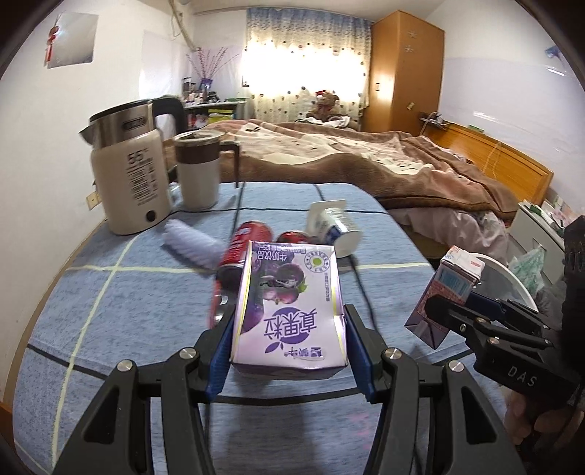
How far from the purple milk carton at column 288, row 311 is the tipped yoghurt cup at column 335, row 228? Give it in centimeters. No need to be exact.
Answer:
19
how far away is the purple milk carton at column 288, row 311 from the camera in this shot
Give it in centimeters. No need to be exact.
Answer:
10
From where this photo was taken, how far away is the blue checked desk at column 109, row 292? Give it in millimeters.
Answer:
214
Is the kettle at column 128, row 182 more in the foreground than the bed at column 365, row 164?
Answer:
Yes.
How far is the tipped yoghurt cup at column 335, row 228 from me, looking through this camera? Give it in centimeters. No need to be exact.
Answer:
28
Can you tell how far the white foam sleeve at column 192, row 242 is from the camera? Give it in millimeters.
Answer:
267
